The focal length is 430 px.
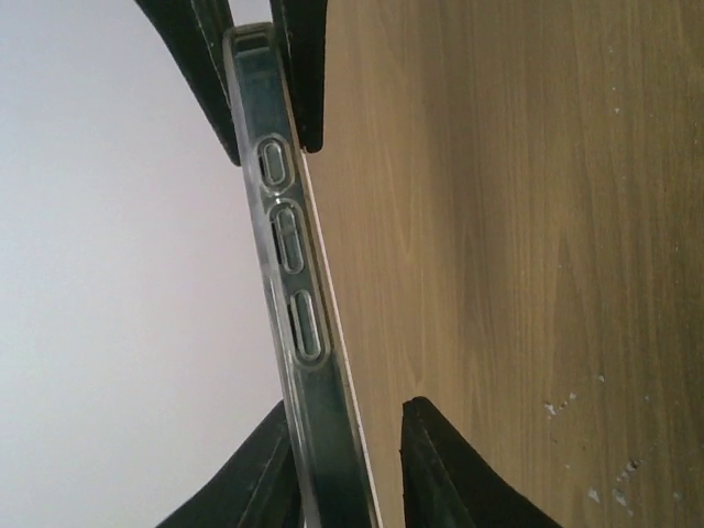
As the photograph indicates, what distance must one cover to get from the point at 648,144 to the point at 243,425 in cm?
52.6

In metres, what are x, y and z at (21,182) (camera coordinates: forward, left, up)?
(0.441, 0.340, 0.089)

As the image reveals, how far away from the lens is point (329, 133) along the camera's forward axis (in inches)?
17.60

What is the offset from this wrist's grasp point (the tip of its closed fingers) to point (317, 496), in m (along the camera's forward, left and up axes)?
(-0.030, 0.006, -0.001)

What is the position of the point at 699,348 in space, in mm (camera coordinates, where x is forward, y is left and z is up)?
(169, -138, -32)

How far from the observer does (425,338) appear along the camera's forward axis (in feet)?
1.113

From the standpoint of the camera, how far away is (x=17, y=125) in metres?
0.437

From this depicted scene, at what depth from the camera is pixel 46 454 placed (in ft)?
1.517

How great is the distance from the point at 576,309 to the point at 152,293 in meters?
0.447

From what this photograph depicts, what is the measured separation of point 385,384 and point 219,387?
241mm

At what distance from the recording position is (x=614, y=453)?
0.680 ft

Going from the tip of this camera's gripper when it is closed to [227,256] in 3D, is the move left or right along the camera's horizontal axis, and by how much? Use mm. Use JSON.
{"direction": "left", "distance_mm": 154}

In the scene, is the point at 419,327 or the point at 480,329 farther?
the point at 419,327

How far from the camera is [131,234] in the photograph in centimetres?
48.8

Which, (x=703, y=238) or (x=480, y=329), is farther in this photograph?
(x=480, y=329)

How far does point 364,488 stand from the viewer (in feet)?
0.217

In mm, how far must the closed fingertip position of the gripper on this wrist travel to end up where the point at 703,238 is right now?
157

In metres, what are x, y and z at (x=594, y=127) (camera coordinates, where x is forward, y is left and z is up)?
(0.195, -0.111, 0.065)

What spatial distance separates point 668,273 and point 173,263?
476 millimetres

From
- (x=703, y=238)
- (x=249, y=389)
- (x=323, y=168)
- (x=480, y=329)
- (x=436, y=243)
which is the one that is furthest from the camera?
(x=249, y=389)

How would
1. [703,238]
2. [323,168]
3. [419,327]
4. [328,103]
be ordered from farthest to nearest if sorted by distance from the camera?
1. [323,168]
2. [328,103]
3. [419,327]
4. [703,238]

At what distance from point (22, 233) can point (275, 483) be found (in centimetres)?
50.8

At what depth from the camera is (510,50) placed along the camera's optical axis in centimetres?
23.1

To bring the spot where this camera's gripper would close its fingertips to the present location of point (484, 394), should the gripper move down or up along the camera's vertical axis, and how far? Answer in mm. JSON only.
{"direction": "down", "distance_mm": 49}

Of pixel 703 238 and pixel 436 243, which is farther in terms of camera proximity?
pixel 436 243

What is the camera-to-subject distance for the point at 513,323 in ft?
0.838

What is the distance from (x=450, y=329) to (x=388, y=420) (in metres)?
0.148
